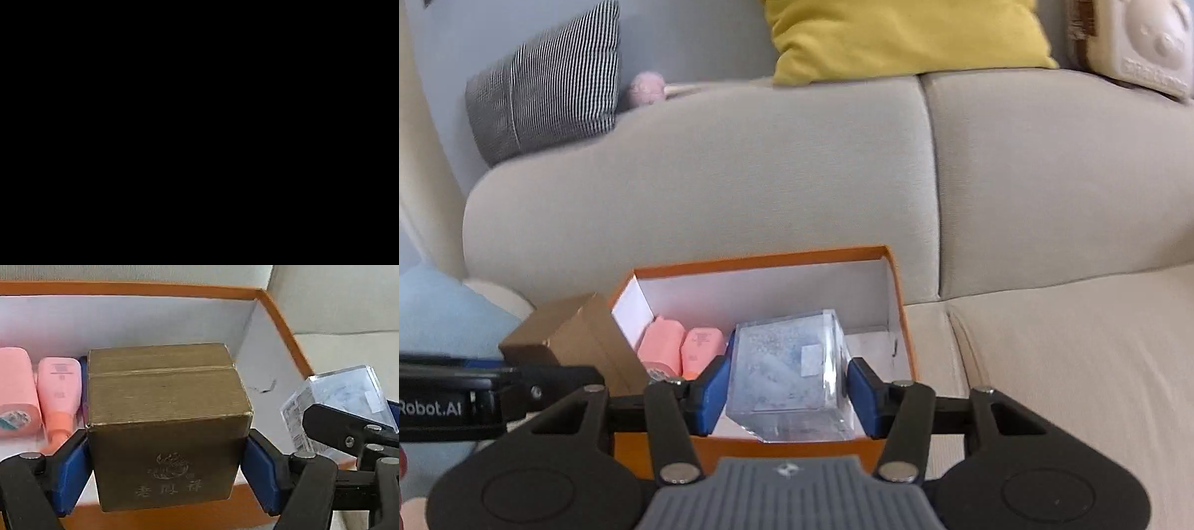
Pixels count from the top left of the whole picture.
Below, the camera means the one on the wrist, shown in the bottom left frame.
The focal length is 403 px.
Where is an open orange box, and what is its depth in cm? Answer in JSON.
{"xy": [282, 329], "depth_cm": 38.0}
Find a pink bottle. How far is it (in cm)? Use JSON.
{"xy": [6, 388], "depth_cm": 33.0}
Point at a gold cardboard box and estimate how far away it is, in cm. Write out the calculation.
Pixel: (163, 415)
Edge pixels: (87, 432), (251, 420)
Size in the image = √((251 − 87)² + (432 − 420)²) = 164 px
Physical size ≈ 5.2 cm
Distance from the camera = focal length × physical size ÷ size in the image = 403 × 5.2 ÷ 164 = 12.8 cm
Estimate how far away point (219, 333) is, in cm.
44.1
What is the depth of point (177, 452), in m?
0.130
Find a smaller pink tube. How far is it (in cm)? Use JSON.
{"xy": [60, 398], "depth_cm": 35.5}
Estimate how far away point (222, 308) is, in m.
0.418
